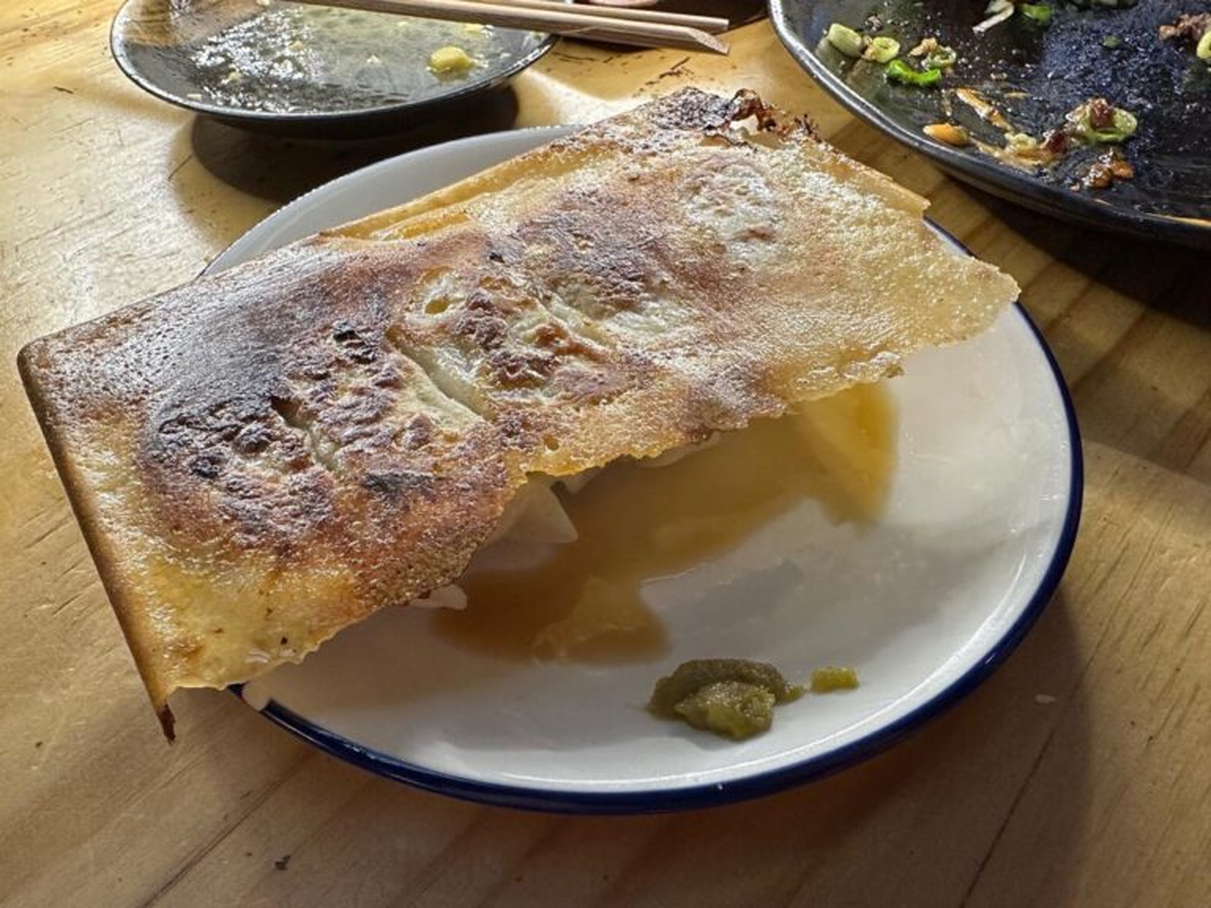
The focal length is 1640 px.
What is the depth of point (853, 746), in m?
0.309
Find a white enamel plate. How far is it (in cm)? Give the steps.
Position in the image: (729, 602)
Edge pixels: (243, 691), (1076, 514)
Apparent span = sqrt((1076 - 243)^2 + (691 - 514)^2) = 852 px
True span: about 17.5 cm
Depth = focal length * true span / apparent span = 1640 * 17.5 / 852 = 33.7 cm
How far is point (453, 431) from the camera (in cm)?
33.3
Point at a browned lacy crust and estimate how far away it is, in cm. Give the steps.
Position in the image: (470, 366)
Edge pixels: (84, 524), (920, 200)
Apparent span = sqrt((920 - 84)^2 + (524 - 200)^2) = 897 px
True span: about 18.9 cm
Depth = focal length * true span / apparent span = 1640 * 18.9 / 897 = 34.6 cm
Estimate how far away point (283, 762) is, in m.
0.339
